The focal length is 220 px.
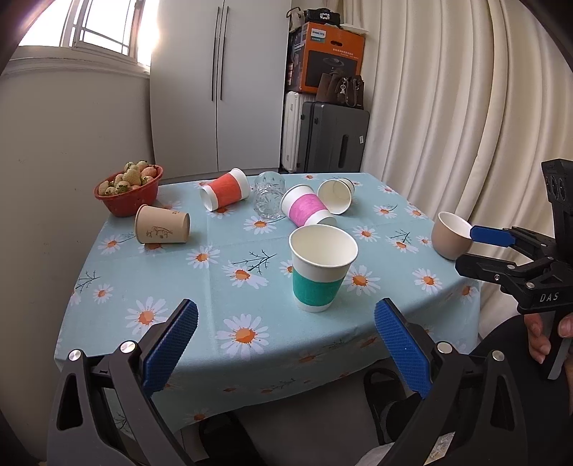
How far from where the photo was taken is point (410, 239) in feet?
1.371

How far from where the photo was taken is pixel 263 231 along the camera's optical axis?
404 millimetres

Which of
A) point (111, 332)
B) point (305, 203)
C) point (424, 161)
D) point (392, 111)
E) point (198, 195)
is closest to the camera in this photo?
point (111, 332)

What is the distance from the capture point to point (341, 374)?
38.3cm

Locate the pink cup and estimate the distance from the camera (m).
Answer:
[307, 209], 0.372 m

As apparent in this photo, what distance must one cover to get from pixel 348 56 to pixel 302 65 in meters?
0.344

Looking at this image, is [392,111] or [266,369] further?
[392,111]

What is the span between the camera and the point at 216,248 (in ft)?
1.169

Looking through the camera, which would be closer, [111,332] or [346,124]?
[111,332]

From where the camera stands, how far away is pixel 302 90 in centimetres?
121.3

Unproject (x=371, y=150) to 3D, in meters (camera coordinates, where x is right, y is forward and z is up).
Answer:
(0.543, 1.277, 0.578)

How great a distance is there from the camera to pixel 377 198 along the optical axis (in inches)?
22.44

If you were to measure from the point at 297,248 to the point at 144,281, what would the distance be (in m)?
0.235

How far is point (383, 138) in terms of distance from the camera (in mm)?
1164

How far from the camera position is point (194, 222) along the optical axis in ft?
1.356

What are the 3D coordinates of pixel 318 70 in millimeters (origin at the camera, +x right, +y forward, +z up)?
(198, 1127, 1110)

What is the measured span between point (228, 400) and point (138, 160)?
4.787 feet

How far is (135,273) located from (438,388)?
37.8 centimetres
